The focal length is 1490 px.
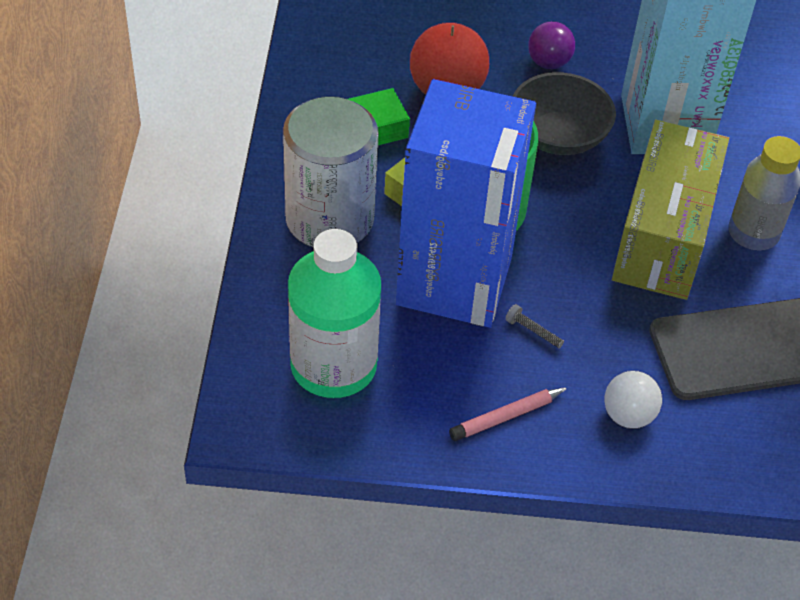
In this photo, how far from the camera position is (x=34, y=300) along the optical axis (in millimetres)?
1652

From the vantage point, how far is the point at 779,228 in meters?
1.233

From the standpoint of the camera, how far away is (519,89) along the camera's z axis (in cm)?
131.1

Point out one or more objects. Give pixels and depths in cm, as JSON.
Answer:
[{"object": "bowl", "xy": [568, 112], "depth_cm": 133.4}, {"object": "box", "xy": [462, 201], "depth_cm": 108.1}]

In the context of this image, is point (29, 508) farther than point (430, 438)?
Yes

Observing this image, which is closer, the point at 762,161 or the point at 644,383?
the point at 644,383

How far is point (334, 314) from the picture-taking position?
106.1 centimetres

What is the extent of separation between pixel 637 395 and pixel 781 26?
50.1 centimetres

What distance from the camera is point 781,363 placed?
1167 mm

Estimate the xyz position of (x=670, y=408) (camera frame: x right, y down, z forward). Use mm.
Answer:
(208, 84, 1146)

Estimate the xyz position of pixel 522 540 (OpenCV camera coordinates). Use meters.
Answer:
(0.144, 0.283, 1.753)

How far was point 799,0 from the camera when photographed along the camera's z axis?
4.757ft

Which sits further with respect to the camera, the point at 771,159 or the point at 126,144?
the point at 126,144

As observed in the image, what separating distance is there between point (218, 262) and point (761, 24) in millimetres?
846

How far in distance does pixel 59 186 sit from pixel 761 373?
0.894 m

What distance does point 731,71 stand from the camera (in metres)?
1.237

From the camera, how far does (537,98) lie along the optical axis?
52.36 inches

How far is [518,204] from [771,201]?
212mm
